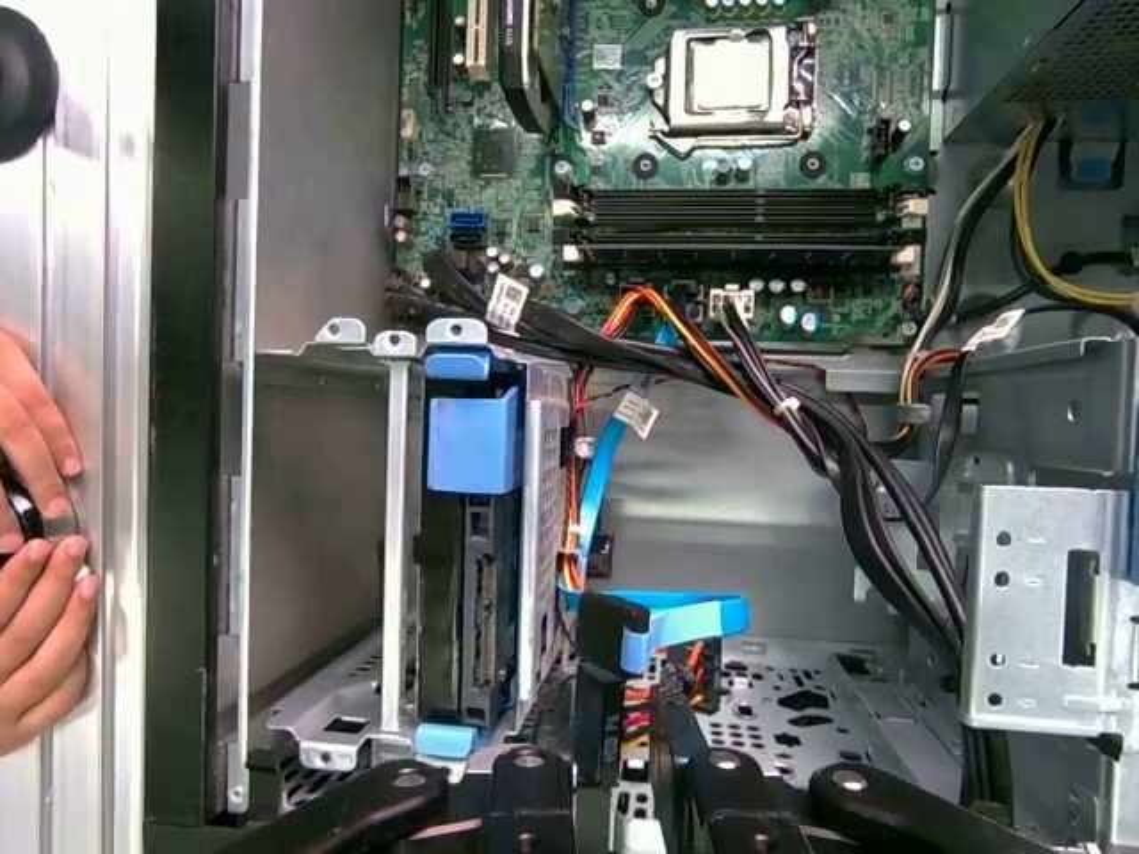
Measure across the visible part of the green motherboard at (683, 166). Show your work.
True size ≈ 24.2 cm
Edge pixels: (401, 156), (926, 175)
Size in pixels = √((926 − 401)² + (175 − 156)²) = 525 px
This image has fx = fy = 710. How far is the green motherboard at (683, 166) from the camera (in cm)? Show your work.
Depth = focal length × true size / size in pixels = 710 × 24.2 / 525 = 32.7 cm
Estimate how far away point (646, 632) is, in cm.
13.7
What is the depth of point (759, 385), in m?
0.269
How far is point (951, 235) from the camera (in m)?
0.304
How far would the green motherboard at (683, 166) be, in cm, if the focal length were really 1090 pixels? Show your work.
Depth = focal length × true size / size in pixels = 1090 × 24.2 / 525 = 50.2 cm
